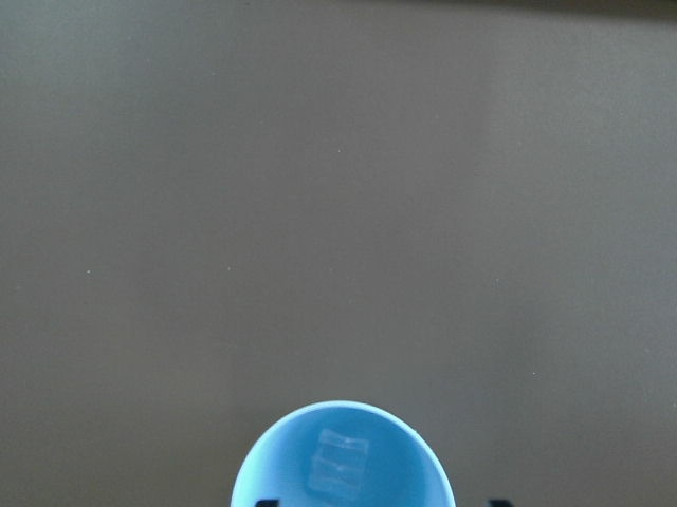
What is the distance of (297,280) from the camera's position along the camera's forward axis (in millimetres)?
265

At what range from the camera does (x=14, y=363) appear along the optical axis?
0.277 m

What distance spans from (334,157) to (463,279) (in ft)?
0.320

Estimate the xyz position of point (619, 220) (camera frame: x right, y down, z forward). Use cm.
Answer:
(14.3, -1.6, 25.0)

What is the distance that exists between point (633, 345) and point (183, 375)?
22.9 cm

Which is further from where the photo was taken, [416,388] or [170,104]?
[170,104]

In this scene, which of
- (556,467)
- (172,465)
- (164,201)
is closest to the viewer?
(556,467)

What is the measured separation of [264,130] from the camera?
0.933ft

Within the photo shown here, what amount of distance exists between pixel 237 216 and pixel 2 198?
151mm

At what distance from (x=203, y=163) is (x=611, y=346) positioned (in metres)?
0.239

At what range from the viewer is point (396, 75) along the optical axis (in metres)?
0.281

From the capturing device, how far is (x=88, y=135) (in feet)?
0.980

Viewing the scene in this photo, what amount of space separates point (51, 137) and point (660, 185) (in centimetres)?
34.9

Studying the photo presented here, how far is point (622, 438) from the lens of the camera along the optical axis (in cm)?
23.0

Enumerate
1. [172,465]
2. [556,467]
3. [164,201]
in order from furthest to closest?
1. [164,201]
2. [172,465]
3. [556,467]

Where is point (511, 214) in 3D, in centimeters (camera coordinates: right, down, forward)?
(9.0, -2.0, 25.7)

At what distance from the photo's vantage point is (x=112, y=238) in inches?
11.17

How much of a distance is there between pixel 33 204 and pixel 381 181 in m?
0.210

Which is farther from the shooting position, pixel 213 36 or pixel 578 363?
pixel 213 36

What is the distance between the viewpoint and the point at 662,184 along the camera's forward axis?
0.250 meters

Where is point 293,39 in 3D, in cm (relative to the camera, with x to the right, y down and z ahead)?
(-2.8, -12.8, 29.4)

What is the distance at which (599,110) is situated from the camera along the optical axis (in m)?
0.262

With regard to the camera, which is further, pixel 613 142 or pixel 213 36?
pixel 213 36
